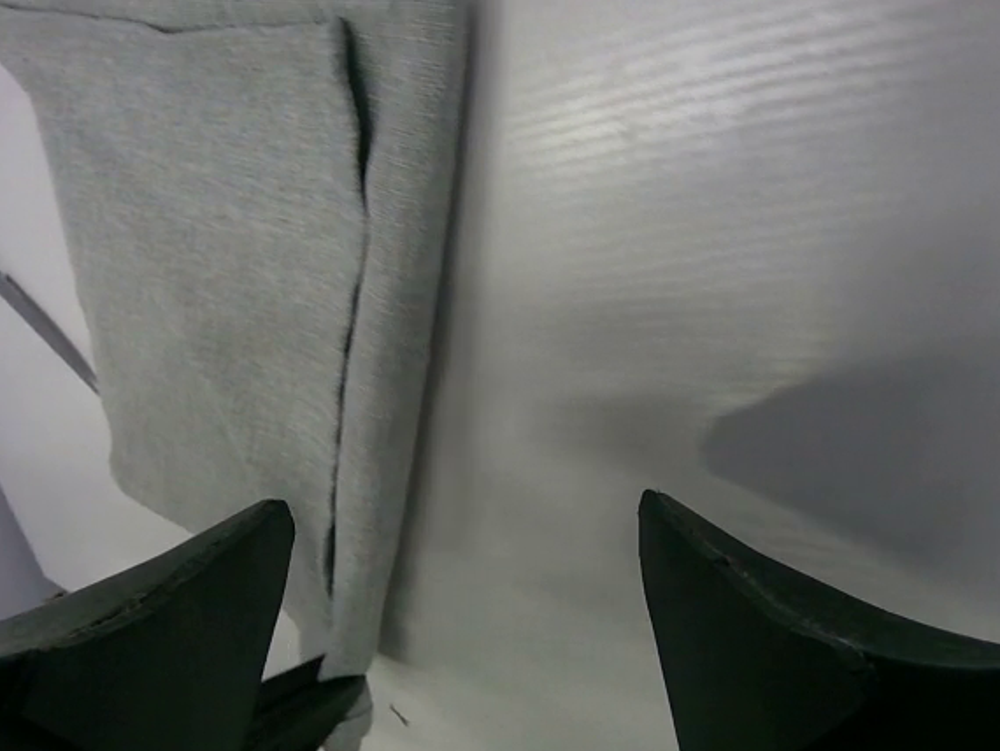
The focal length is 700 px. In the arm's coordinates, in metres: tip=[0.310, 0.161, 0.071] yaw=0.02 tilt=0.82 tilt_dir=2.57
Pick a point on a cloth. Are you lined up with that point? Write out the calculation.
Cloth: at (251, 148)
Where the gripper would land, going straight down: (569, 444)
Offset right in the image ≈ -0.116 m
Offset up in the image ≈ 0.065 m
Image right, in the arm's axes = (cos(yaw), sin(yaw)) = (cos(0.02), sin(0.02)) = (1.000, 0.020)
Image up, in the arm's axes = (-sin(yaw), cos(yaw)) = (-0.020, 1.000)
Move = offset right × image right + offset up × image up = -0.116 × (1.000, 0.020) + 0.065 × (-0.020, 1.000) = (-0.117, 0.063) m
New position = tip + move = (0.310, 0.161) + (-0.117, 0.063) = (0.193, 0.224) m
Length of the move = √((-0.117)² + 0.063²) = 0.133 m
Lined up (within 0.02 m)? 0.133 ≥ 0.02, so no
